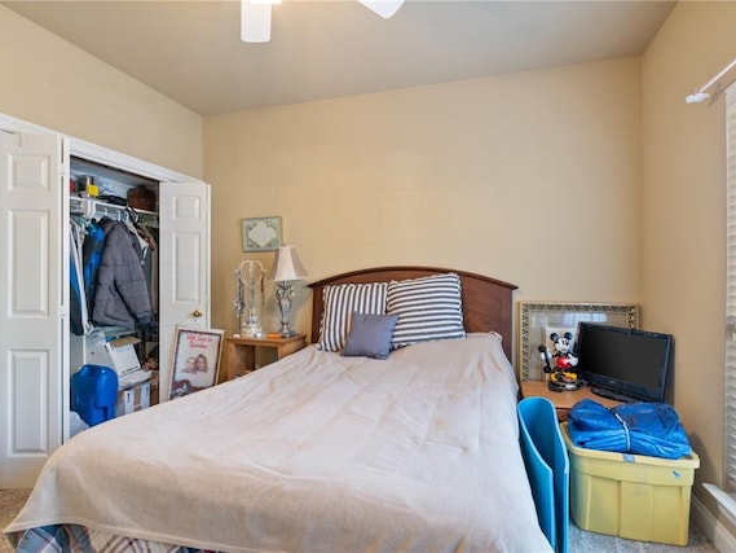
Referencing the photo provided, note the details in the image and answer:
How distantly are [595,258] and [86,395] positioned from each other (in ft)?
12.2

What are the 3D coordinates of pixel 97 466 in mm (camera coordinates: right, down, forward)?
(-768, 543, 1096)

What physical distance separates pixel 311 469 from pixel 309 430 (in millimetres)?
263

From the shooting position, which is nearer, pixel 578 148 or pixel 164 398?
pixel 578 148

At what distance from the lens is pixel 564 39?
7.23 feet

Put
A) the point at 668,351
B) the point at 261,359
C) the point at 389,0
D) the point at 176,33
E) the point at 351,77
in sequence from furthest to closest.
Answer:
the point at 261,359, the point at 351,77, the point at 176,33, the point at 668,351, the point at 389,0

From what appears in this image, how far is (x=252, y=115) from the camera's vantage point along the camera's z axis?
3308 millimetres

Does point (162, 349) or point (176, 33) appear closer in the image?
point (176, 33)

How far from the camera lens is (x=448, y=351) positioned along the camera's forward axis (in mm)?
2147

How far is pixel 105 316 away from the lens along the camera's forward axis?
2890 millimetres

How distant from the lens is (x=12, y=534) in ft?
3.70

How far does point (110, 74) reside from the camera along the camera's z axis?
2.71m

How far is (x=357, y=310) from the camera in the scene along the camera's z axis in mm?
2598

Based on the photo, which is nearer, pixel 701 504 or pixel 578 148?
pixel 701 504

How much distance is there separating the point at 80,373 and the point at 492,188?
10.8 ft

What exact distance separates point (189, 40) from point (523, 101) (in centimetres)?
224

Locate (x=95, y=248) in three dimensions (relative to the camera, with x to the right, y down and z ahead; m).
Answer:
(-2.04, -0.21, 2.88)

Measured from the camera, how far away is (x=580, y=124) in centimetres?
247

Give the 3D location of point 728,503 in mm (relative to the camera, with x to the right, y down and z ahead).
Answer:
(1444, 905, 1408)

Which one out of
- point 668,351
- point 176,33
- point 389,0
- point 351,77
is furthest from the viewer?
point 351,77

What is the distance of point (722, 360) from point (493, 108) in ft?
6.71

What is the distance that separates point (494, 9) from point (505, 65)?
61cm

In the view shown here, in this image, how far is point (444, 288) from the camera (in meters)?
2.49
